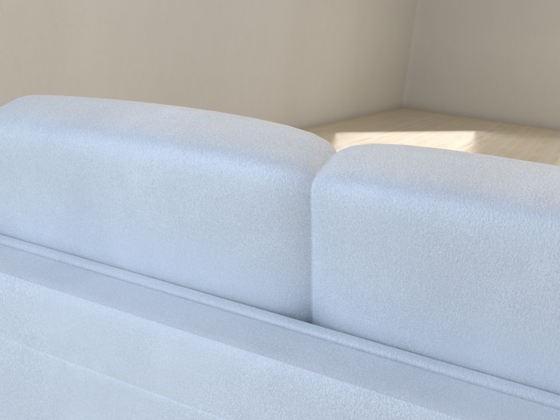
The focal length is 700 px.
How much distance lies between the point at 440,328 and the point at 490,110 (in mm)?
10389

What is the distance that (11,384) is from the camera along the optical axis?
1.16 m

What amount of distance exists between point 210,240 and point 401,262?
0.98ft

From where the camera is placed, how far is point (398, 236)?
0.92 meters

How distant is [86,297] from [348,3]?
7.54m

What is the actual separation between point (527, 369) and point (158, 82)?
4287 millimetres

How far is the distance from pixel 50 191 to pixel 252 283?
388mm

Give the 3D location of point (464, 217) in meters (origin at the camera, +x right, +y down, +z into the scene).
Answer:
(0.23, 0.01, 0.87)

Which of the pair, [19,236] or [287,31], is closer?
[19,236]

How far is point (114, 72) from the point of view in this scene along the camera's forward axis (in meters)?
4.42

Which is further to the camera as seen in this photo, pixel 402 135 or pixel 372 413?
pixel 402 135

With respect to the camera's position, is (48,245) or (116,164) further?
(48,245)

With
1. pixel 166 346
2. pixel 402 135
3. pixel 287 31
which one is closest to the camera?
pixel 166 346

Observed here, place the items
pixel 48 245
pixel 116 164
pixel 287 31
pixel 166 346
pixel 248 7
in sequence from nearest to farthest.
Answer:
pixel 166 346, pixel 116 164, pixel 48 245, pixel 248 7, pixel 287 31

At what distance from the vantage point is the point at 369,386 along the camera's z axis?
90 cm

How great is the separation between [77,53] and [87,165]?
321cm

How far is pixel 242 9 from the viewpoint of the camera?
5.81 meters

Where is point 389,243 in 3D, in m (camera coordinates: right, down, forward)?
(0.14, 0.04, 0.93)

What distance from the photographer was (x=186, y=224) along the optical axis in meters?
1.08

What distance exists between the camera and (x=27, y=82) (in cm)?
375

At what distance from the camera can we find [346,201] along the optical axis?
0.94m

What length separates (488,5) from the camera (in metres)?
10.5

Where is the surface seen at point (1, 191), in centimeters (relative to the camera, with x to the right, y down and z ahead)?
(-50, -3, 123)
